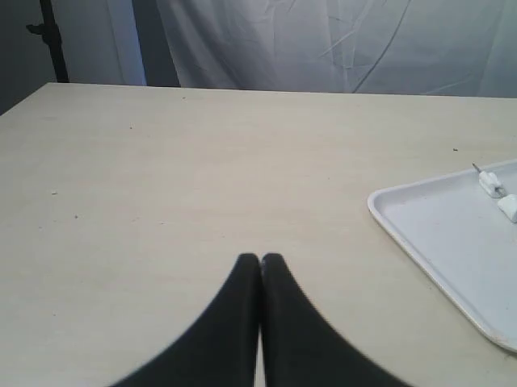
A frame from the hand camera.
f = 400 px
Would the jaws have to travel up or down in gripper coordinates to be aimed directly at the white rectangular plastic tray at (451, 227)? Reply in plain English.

In gripper coordinates, pointing straight at the white rectangular plastic tray at (451, 227) requires the gripper to move down.

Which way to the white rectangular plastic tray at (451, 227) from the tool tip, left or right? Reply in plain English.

To reach the white rectangular plastic tray, the hand has to go right.

